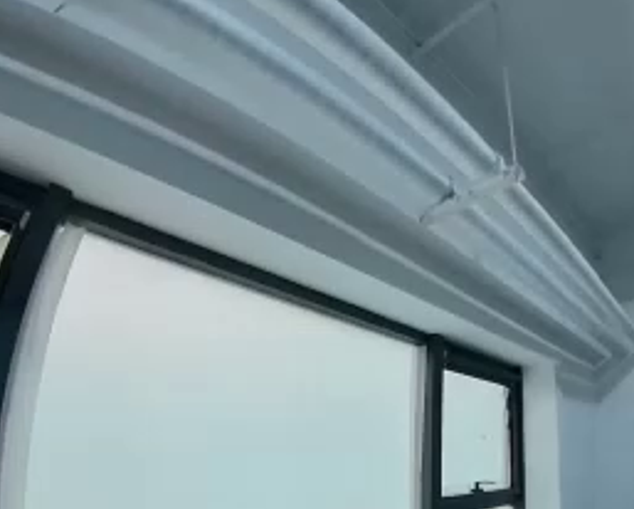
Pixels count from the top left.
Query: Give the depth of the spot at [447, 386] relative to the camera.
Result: 190.2 centimeters
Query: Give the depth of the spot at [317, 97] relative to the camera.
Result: 101.3 centimeters
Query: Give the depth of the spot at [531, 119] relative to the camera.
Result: 204.4 centimeters
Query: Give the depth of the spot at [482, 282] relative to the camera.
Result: 179.8 centimeters
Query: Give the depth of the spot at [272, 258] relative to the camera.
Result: 141.1 centimeters
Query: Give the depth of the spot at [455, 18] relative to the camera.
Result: 161.3 centimeters
